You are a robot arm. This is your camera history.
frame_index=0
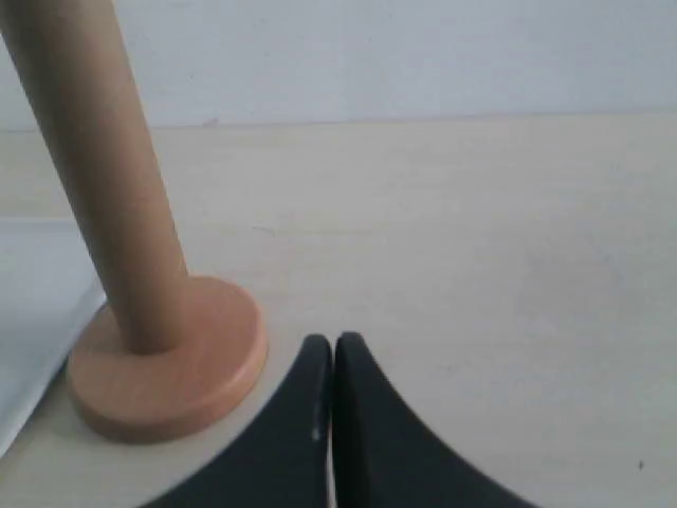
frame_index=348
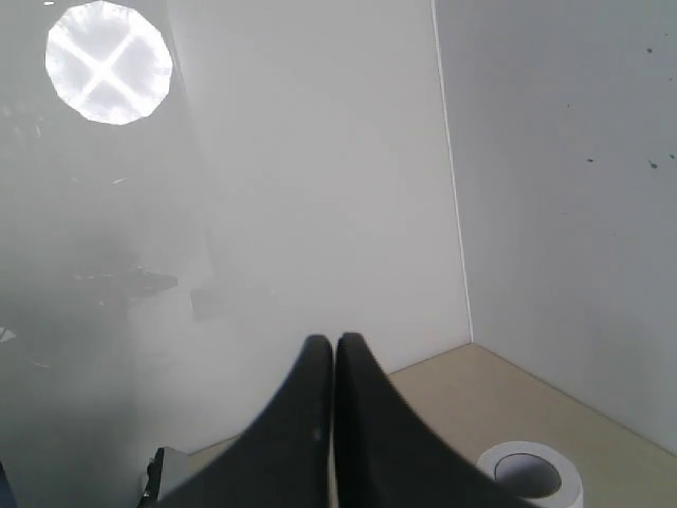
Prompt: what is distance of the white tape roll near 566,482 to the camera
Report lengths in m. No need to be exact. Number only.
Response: 0.42

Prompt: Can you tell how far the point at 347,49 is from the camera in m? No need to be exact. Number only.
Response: 0.87

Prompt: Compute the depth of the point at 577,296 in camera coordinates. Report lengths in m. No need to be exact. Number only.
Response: 0.82

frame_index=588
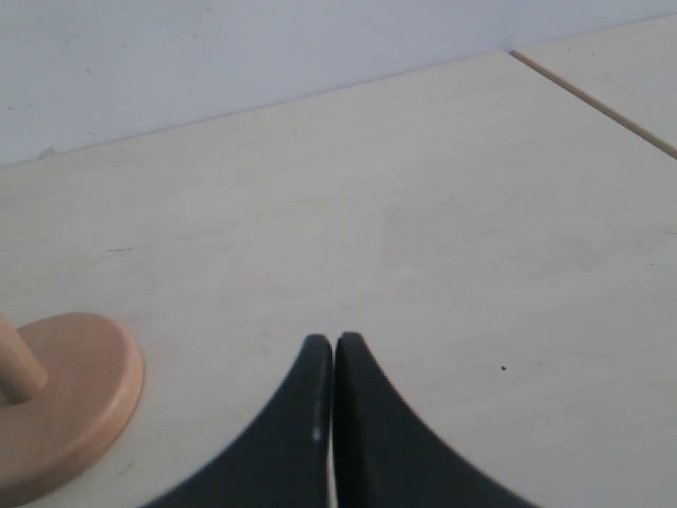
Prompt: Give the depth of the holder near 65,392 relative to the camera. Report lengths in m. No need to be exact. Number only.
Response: 0.31

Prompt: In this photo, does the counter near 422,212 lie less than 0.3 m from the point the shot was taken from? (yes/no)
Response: no

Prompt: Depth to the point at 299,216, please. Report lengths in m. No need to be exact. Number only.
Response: 0.45

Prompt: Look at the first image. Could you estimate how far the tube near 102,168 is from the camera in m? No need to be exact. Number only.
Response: 0.26

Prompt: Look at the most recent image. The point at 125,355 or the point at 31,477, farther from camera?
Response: point at 125,355

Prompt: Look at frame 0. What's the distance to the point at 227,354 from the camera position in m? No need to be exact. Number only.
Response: 0.33

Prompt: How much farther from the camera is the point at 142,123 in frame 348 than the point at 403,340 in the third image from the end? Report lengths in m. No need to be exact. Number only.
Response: 0.40

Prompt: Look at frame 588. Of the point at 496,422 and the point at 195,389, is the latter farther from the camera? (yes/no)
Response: yes

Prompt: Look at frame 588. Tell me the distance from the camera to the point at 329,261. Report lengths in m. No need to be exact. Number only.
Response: 0.40

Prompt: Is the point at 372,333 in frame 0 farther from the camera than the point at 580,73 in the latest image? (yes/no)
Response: no

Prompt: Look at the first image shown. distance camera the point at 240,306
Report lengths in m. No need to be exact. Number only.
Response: 0.37

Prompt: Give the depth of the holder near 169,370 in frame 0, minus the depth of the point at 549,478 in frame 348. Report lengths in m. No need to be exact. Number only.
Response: -0.12

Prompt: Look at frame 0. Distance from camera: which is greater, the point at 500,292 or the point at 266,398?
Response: point at 500,292

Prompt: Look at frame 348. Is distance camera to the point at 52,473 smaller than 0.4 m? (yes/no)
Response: no

